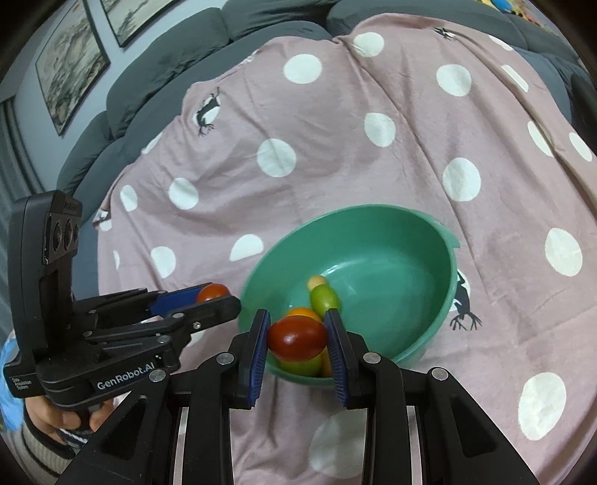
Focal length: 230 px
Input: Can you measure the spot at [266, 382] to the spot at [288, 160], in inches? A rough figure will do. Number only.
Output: 13
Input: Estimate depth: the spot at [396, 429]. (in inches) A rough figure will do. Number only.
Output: 2
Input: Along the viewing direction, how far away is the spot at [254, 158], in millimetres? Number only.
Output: 375
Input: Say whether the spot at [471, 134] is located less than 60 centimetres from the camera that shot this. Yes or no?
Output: yes
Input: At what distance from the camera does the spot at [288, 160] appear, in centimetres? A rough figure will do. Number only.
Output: 38
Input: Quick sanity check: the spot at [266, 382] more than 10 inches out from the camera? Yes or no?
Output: no
